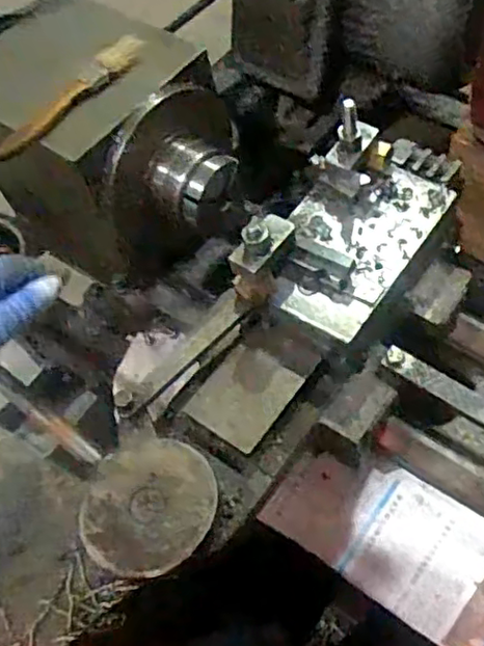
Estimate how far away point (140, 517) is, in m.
0.46
